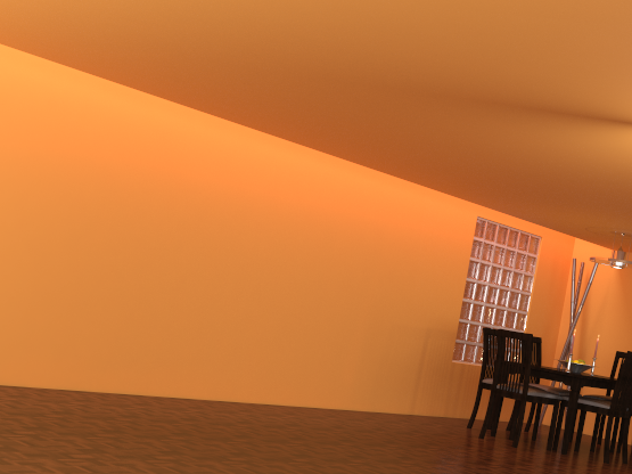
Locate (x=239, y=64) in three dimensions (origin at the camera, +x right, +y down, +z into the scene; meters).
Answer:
(-0.34, -0.75, 4.47)

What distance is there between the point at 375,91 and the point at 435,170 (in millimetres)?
2041

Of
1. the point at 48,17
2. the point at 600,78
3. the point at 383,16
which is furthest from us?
the point at 48,17

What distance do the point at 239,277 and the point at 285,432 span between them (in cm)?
138

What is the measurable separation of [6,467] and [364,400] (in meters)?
4.69

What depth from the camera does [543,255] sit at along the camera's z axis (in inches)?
375

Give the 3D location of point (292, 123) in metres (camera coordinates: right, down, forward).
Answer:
(-0.14, -0.63, 5.71)

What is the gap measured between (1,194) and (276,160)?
6.88 feet

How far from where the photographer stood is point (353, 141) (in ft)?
19.6

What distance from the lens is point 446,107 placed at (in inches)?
184

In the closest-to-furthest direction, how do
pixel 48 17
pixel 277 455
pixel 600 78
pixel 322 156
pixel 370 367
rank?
pixel 600 78, pixel 48 17, pixel 277 455, pixel 322 156, pixel 370 367

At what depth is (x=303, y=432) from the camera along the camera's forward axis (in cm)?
579

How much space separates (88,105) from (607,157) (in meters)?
2.81

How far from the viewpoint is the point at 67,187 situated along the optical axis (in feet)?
18.5

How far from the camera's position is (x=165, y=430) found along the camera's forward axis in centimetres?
489

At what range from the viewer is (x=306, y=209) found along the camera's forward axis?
7.13 metres

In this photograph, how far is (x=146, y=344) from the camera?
20.2 ft

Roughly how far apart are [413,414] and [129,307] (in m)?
3.11

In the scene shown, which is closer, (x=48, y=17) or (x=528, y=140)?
(x=48, y=17)

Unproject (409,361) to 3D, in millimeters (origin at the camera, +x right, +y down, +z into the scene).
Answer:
(745, 1002, 8147)

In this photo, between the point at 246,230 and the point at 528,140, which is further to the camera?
the point at 246,230

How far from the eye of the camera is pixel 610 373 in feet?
28.5

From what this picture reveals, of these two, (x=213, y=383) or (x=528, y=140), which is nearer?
(x=528, y=140)
